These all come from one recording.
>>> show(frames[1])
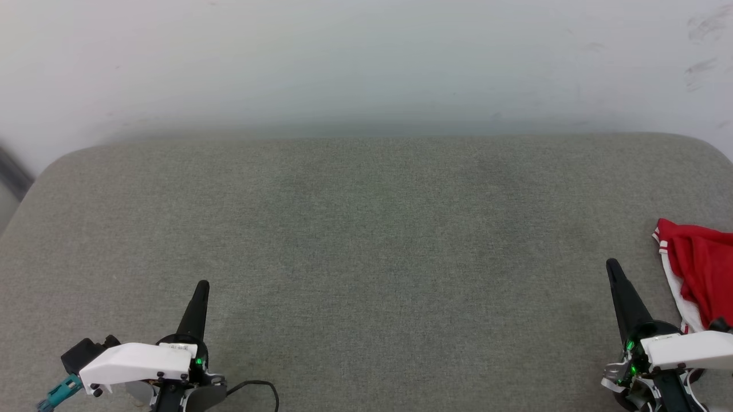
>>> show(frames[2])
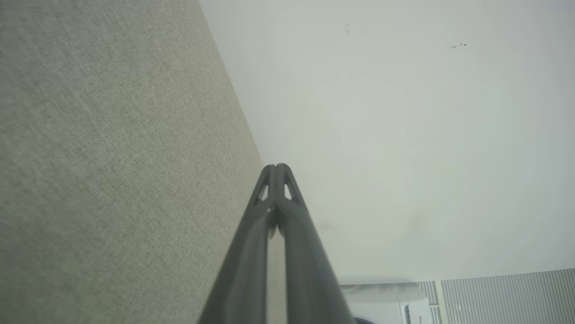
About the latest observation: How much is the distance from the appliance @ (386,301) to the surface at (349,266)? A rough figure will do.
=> Somewhere around 224 mm.
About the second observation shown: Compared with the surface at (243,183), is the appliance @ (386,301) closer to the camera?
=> no
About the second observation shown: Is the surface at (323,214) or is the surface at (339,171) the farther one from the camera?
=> The surface at (323,214).
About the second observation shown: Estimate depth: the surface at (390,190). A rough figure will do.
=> Maybe 804 mm.
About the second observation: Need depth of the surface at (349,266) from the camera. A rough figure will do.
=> Looks like 1100 mm.
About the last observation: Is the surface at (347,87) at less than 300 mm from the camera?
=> no
